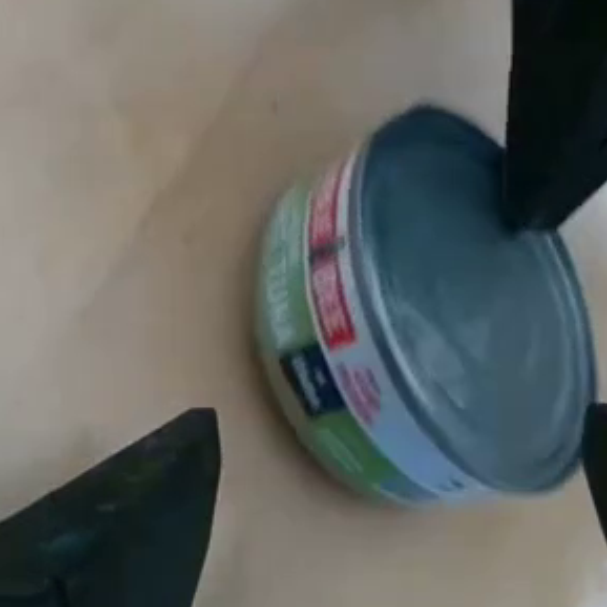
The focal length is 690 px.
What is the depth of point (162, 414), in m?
0.127
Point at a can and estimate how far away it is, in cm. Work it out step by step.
Pixel: (425, 328)
Opposite edges: (324, 175), (529, 493)
Size in the image = √((529 - 324)² + (493 - 175)²) = 378 px
Real size ≈ 7.6 cm
Distance = focal length · real size / size in the image = 690 · 7.6 / 378 = 13.9 cm
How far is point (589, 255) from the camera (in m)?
0.263
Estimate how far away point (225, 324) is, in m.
0.141
